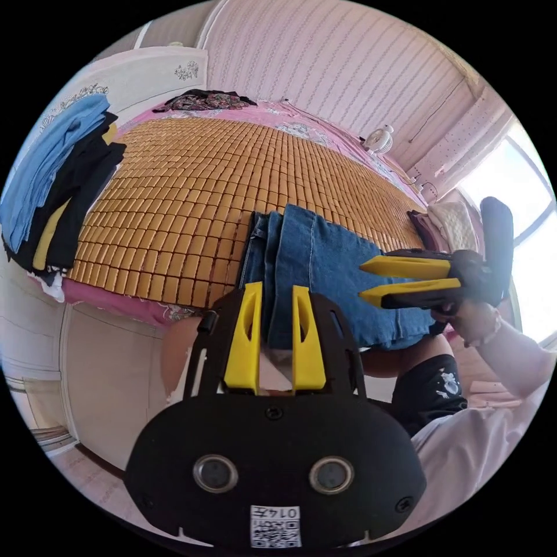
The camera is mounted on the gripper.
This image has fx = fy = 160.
camera-to-pixel (158, 177) distance (cm) = 27.1
more distant of pixel (394, 209) / pixel (203, 149) = pixel (394, 209)
farther from camera (pixel (285, 181) vs pixel (272, 217)) = pixel (285, 181)
true distance pixel (285, 181) to pixel (272, 217) (cm) = 20.2
pixel (199, 239) distance to camera (cm) = 24.9
depth of pixel (261, 139) (cm) = 46.6
